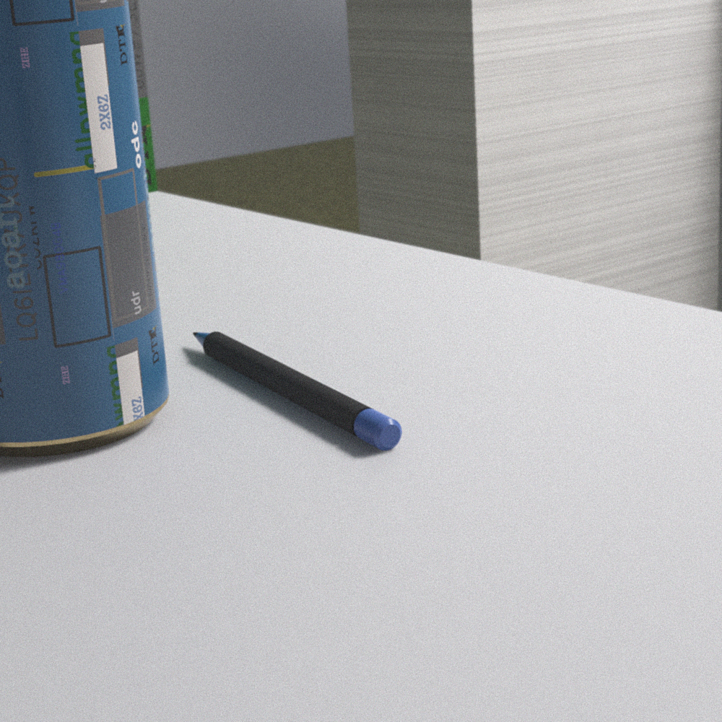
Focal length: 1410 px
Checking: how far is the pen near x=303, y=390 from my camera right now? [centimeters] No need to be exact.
33

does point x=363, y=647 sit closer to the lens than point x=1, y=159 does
yes

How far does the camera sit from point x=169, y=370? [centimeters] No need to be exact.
37

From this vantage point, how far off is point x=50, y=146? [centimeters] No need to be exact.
29

